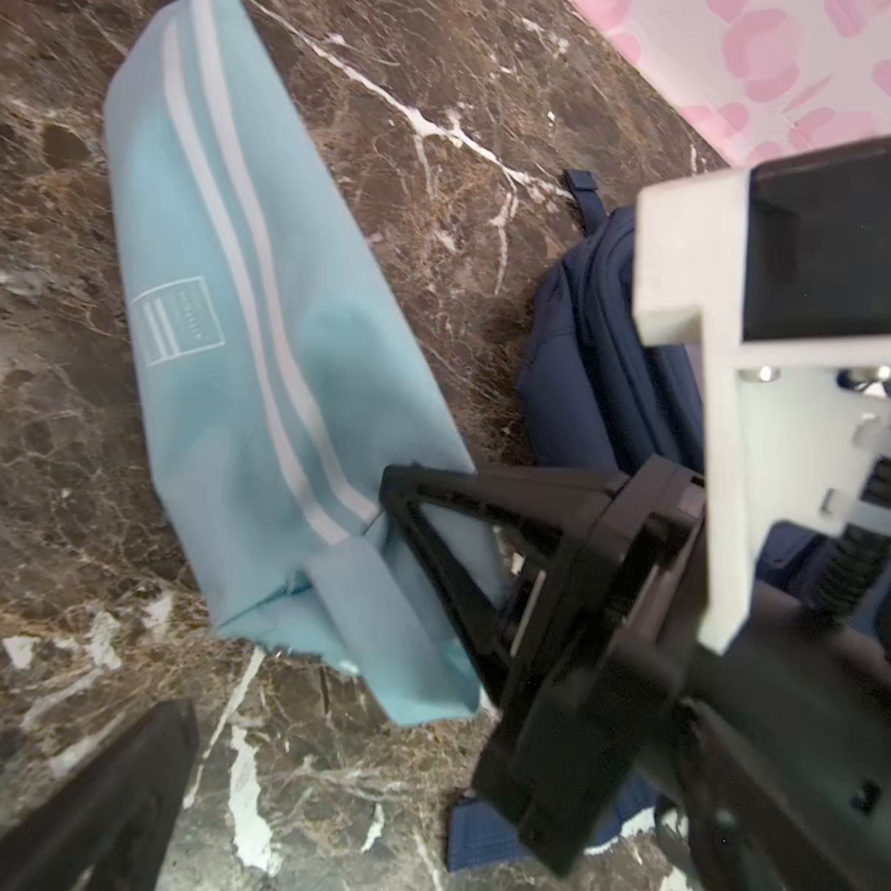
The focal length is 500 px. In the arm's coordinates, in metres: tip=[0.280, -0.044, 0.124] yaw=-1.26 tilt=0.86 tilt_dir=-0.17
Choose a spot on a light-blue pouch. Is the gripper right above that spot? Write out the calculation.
Light-blue pouch: at (255, 387)
Going straight down, the gripper lands at: (278, 660)
Gap right in the picture ≈ -0.023 m
Gap up in the picture ≈ 0.087 m
Picture right, in the arm's axes = (cos(yaw), sin(yaw)) = (cos(-1.26), sin(-1.26)) = (0.306, -0.952)
Picture up, in the arm's axes = (-sin(yaw), cos(yaw)) = (0.952, 0.306)
Move = gap right × picture right + gap up × picture up = -0.023 × (0.306, -0.952) + 0.087 × (0.952, 0.306) = (0.076, 0.049) m
Goal = tip + move = (0.280, -0.044) + (0.076, 0.049) = (0.356, 0.005) m
Length of the move = √(0.076² + 0.049²) = 0.090 m
Lined up (within 0.02 m)? 0.090 ≥ 0.02, so no
